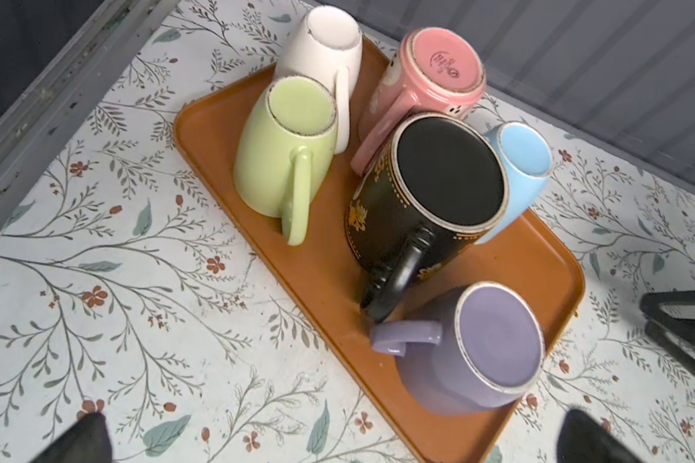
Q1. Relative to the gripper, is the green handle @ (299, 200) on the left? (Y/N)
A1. Y

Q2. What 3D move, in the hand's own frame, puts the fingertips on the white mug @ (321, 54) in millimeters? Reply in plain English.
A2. About 5 mm left, 3 mm up and 330 mm forward.

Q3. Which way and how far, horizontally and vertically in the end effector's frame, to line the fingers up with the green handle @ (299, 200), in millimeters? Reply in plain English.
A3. The alignment correction needed for the green handle @ (299, 200) in the gripper frame is 22 mm left and 82 mm down.

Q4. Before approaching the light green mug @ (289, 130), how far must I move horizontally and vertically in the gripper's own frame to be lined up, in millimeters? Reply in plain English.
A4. The alignment correction needed for the light green mug @ (289, 130) in the gripper's frame is 28 mm left and 31 mm down.

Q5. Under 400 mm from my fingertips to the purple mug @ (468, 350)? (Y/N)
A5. Y

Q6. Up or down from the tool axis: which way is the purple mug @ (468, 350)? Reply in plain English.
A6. To aim directly at the purple mug @ (468, 350), the end effector must shift, in its own frame, down.

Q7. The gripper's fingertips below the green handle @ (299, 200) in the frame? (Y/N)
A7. Y.

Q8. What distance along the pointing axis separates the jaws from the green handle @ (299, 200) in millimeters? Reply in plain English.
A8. 244 mm from the fingertips.

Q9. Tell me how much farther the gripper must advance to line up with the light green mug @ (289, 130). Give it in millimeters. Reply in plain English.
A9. Around 251 mm forward.

